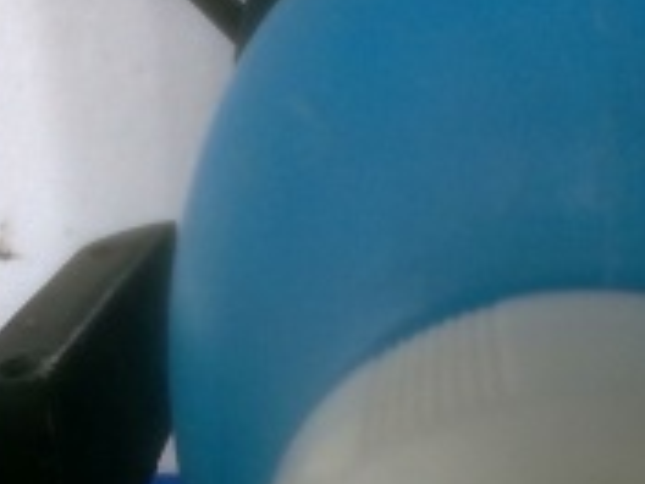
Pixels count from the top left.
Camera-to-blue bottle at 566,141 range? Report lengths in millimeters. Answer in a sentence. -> The distance between the lens and the blue bottle at 566,141 is 75 millimetres.
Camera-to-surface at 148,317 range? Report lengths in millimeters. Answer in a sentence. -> The distance between the lens and the surface at 148,317 is 112 millimetres.
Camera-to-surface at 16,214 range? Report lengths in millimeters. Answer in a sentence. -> The distance between the lens and the surface at 16,214 is 273 millimetres.
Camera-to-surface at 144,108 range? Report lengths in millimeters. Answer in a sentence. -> The distance between the lens and the surface at 144,108 is 257 millimetres.
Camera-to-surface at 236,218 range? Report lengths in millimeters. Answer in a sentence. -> The distance between the lens and the surface at 236,218 is 88 millimetres.
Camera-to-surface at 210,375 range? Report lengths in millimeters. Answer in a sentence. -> The distance between the lens and the surface at 210,375 is 90 millimetres.
